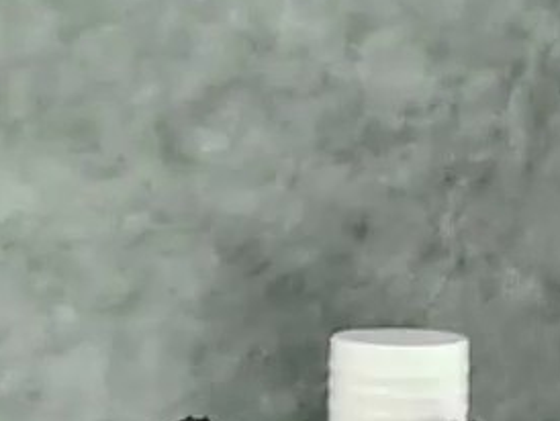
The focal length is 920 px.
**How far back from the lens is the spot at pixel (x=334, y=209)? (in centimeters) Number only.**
14.8

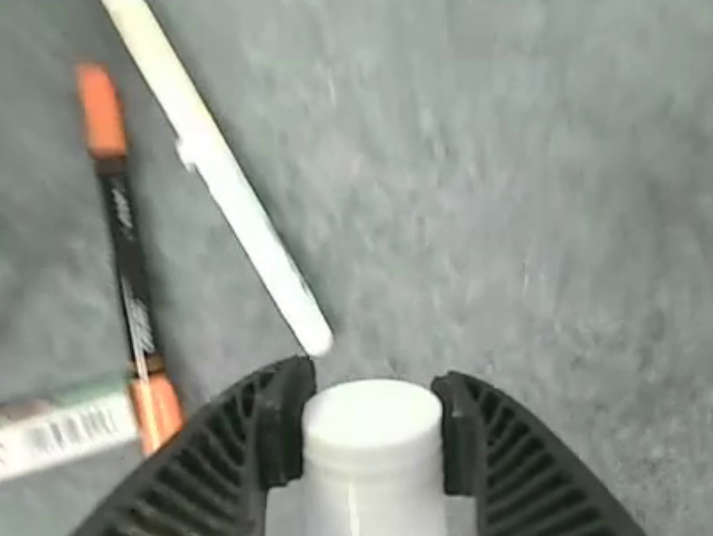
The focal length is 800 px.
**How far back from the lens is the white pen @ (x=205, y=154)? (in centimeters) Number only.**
27.1

